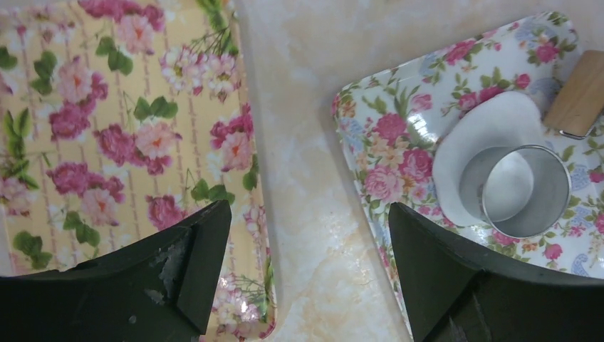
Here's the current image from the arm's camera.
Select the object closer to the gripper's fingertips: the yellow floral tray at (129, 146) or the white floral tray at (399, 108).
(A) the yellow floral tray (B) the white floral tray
B

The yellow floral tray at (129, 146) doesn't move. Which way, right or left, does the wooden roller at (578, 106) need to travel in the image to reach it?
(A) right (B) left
B

